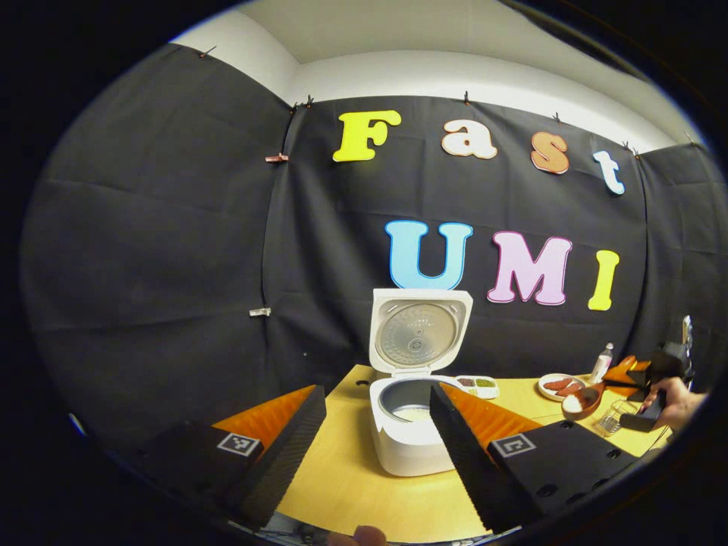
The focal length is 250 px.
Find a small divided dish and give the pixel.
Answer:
(478,385)

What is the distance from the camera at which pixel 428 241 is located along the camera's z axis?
0.88 m

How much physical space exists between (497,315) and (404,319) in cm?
50.1

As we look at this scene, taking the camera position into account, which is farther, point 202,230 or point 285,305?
point 285,305

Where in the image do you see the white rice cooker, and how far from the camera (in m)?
(410, 444), 0.280 m

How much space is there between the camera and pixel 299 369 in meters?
1.00

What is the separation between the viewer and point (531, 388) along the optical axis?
62.3cm

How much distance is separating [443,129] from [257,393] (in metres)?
1.53

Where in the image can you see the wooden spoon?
(579, 401)

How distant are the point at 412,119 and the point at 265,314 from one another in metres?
1.13

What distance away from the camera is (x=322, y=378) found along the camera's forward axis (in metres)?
1.01

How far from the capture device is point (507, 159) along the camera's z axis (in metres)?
0.76

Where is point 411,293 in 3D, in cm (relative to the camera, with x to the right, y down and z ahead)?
(9.9, 4.8, 49.7)

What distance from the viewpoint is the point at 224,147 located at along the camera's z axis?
644mm

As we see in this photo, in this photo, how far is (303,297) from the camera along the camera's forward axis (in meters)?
0.98

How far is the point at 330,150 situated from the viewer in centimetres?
92.3

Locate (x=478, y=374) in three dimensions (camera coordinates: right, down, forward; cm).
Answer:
(45.6, 46.7, 82.0)

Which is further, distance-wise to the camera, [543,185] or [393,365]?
[543,185]

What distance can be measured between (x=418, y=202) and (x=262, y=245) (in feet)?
2.15

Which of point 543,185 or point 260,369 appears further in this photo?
point 260,369
